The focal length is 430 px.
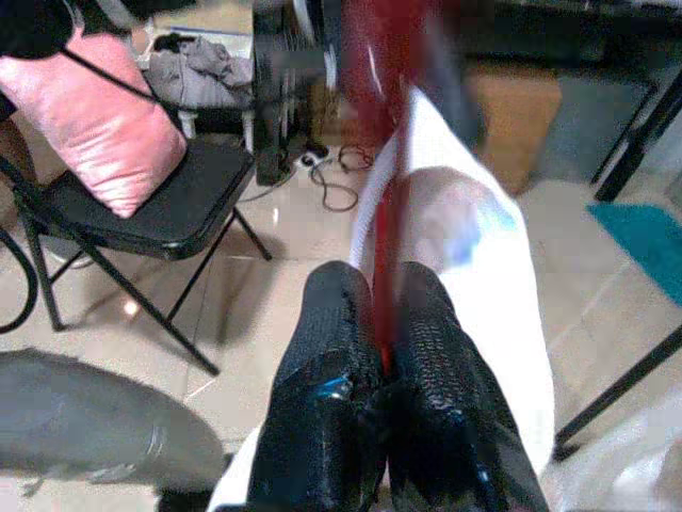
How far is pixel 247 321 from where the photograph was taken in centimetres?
107.7

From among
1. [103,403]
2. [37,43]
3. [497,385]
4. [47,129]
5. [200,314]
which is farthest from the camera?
[200,314]

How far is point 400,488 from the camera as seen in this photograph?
0.07m

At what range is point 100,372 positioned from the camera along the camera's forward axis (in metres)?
0.39

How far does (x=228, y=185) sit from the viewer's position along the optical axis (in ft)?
3.08

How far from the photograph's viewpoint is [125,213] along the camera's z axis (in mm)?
855

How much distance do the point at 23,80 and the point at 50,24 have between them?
1.921ft

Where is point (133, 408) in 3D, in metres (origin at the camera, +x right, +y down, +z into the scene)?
(-0.192, 0.144, 0.400)

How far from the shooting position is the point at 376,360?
65mm

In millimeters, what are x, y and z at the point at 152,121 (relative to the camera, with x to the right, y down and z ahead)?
(-378, -267, 867)

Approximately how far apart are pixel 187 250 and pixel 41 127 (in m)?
0.33

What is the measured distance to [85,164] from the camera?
0.83 metres

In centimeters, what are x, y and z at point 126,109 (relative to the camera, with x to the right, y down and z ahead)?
(-40.9, -27.6, 82.1)

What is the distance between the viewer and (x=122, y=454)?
15.10 inches

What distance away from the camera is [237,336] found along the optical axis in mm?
1050

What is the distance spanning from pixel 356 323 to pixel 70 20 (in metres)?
0.30

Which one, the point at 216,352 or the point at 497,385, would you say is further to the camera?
the point at 216,352

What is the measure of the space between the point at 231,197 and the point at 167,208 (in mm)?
131

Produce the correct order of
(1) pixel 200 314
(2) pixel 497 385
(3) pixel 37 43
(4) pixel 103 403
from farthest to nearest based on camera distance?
(1) pixel 200 314
(4) pixel 103 403
(3) pixel 37 43
(2) pixel 497 385

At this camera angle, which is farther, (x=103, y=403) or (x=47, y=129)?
(x=47, y=129)

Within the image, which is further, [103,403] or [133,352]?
[133,352]

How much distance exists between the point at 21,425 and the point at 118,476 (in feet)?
0.37

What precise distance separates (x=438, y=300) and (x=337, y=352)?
0.02 metres
